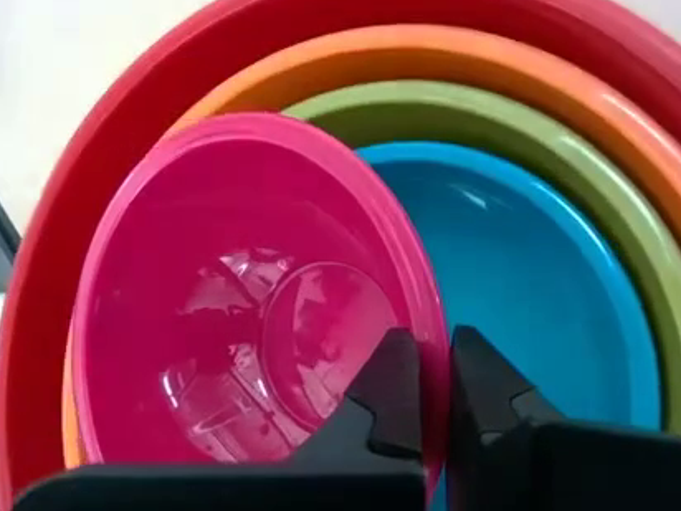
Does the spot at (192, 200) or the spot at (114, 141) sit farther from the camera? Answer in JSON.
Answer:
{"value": "spot at (114, 141)"}
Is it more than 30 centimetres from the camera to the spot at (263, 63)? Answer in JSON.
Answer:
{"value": false}
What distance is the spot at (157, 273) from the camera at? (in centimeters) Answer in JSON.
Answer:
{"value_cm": 15.7}
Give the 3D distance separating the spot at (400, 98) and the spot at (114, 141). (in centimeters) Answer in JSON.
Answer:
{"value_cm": 12.9}
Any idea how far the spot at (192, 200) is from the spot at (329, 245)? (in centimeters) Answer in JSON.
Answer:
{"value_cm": 4.0}
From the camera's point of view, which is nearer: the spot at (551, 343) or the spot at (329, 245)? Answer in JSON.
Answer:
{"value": "spot at (329, 245)"}
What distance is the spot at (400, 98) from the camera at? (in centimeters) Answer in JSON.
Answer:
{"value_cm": 19.6}
